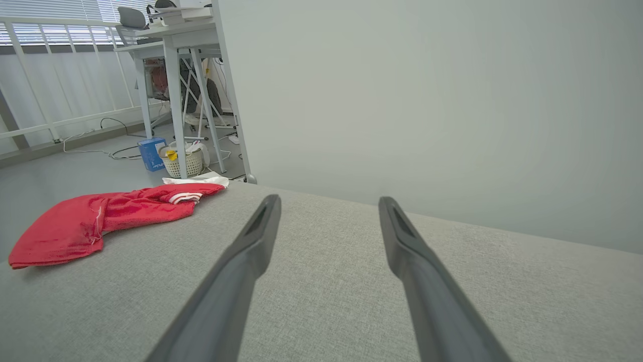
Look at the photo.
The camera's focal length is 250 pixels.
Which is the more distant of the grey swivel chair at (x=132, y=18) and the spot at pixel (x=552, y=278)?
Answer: grey swivel chair at (x=132, y=18)
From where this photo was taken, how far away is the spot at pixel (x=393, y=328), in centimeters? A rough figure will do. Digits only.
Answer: 22
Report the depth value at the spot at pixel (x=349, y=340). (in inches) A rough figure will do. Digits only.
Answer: 8
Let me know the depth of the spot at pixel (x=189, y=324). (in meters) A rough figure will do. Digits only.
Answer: 0.06
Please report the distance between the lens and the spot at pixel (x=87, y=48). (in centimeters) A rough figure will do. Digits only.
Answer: 213
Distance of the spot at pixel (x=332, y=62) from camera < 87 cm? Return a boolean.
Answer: true
